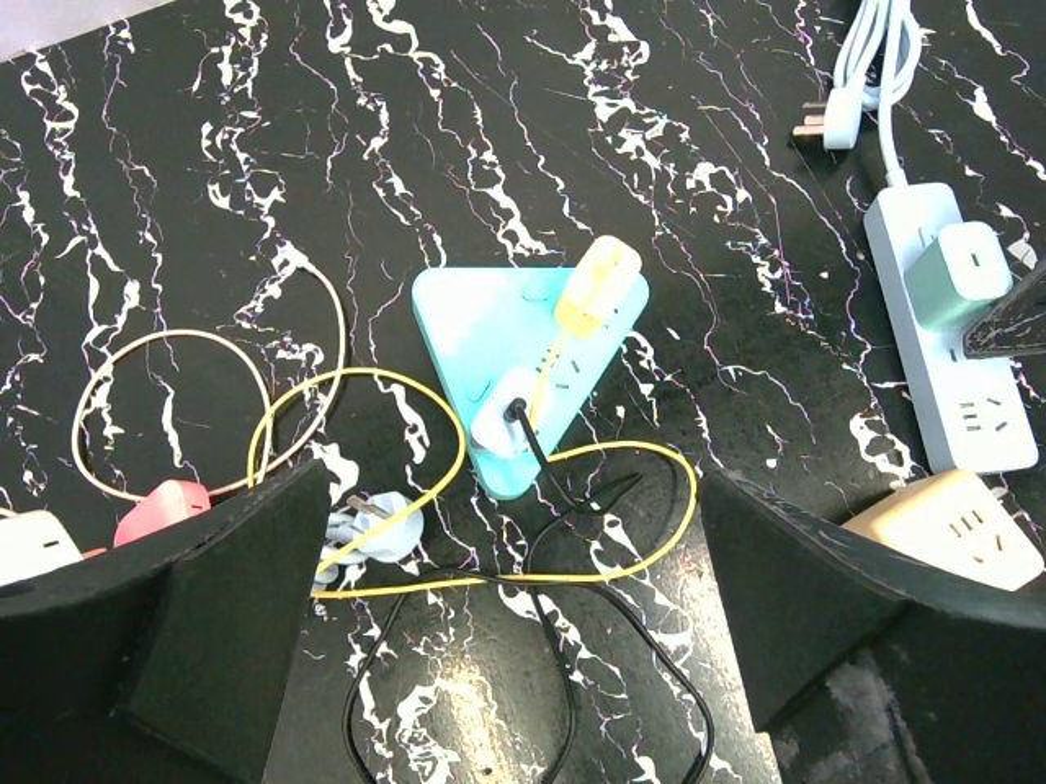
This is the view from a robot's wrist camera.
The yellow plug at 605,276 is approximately 28 millimeters in width.
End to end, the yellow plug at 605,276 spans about 60 millimeters.
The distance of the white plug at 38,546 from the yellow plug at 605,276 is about 283 millimeters.
